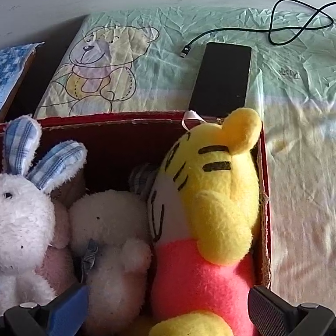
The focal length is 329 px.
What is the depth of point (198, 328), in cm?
16.8
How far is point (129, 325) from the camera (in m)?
0.223
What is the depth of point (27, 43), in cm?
65.5
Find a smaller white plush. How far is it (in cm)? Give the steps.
Pixel: (112, 240)
Endpoints: (104, 191), (121, 330)
Size in pixels = sqrt((121 - 104)^2 + (330 - 191)^2) = 140 px
True size: about 10.4 cm
Distance = focal length * true size / size in pixels = 329 * 10.4 / 140 = 24.4 cm
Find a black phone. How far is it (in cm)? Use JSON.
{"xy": [221, 75], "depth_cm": 43.8}
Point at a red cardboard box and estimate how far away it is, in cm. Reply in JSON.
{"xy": [265, 204], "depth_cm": 21.4}
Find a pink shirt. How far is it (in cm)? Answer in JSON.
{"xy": [199, 289], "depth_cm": 19.1}
